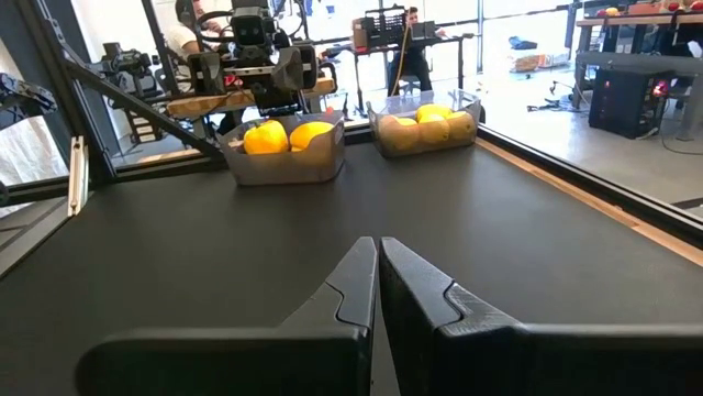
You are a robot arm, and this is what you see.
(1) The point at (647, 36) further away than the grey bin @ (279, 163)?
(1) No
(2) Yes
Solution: (2) Yes
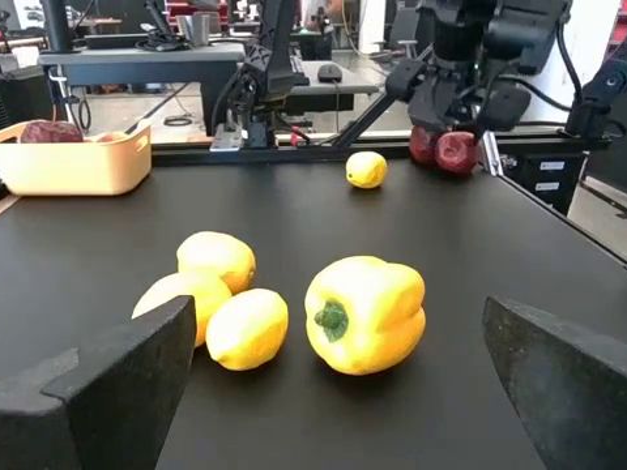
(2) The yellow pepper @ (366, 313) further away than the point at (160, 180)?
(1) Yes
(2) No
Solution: (2) No
